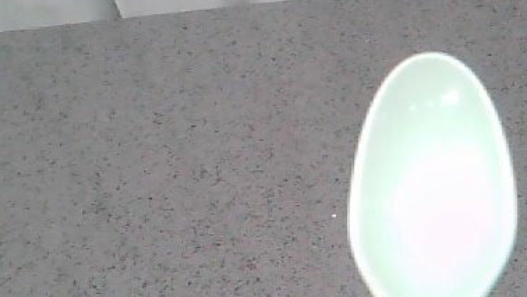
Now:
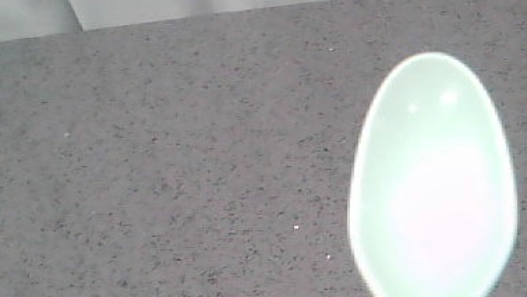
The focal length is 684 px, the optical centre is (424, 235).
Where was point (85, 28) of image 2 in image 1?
[124, 16]
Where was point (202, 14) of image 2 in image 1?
[239, 4]
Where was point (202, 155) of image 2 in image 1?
[241, 143]
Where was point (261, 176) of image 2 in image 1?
[299, 165]
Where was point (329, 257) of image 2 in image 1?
hidden
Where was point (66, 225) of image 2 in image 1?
[107, 208]
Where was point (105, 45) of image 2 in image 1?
[144, 32]
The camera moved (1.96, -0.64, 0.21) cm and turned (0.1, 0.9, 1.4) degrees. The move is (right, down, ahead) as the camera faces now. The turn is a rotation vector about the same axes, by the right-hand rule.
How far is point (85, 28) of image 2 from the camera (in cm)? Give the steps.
In image 1: (124, 16)
Lens distortion: small
Corrected for the turn = (124, 16) rotated by (-0.1, -0.9, -1.4) degrees = (106, 23)
Parallax in x = 106 − 85 = 21 px
Pixels from centre = 106 − 424 = -318 px
Depth = (focal length × move right − pixels from centre × move ahead) / parallax = (684 × 1.96 − (-318) × 0.21) / 21 = (1340.64 − (-66.78)) / 21 = 1407.42 / 21 = 67.0 cm
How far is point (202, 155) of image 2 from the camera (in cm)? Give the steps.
In image 1: (241, 143)
Lens distortion: small
Corrected for the turn = (241, 143) rotated by (-0.1, -0.9, -1.4) degrees = (227, 148)
Parallax in x = 227 − 202 = 25 px
Pixels from centre = 227 − 424 = -197 px
Depth = (focal length × move right − pixels from centre × move ahead) / parallax = (684 × 1.96 − (-197) × 0.21) / 25 = (1340.64 − (-41.37)) / 25 = 1382.01 / 25 = 55.3 cm
